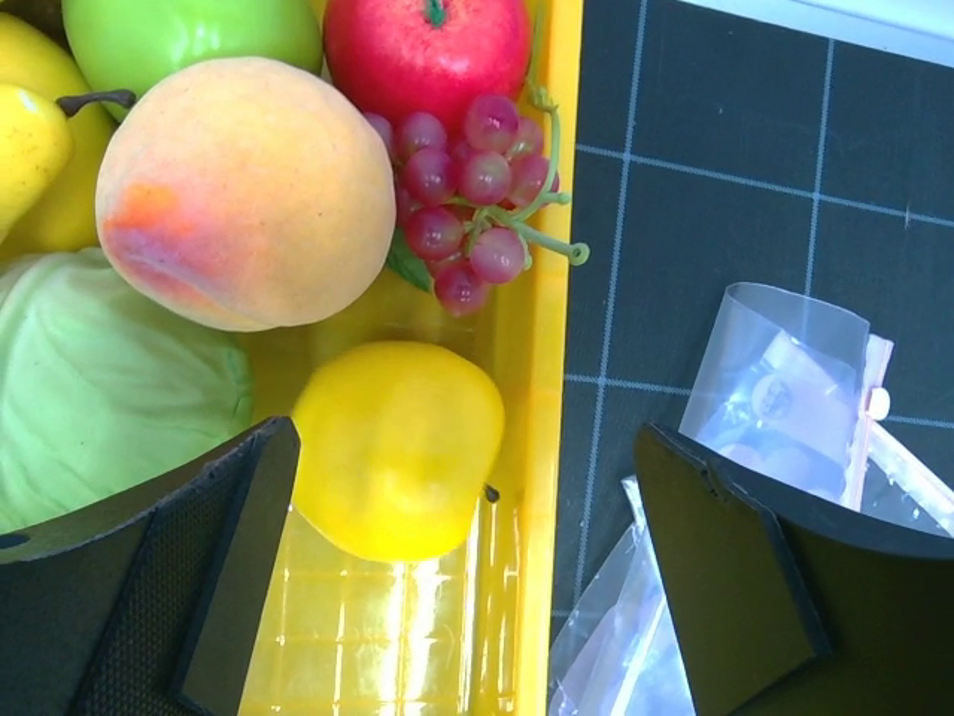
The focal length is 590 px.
Does the green fruit at x=127, y=44 fall inside the left half of the frame?
(A) yes (B) no
(A) yes
To hide the green fruit at x=127, y=44, which half of the photo should you cover, the left or right?
(A) left (B) right
(A) left
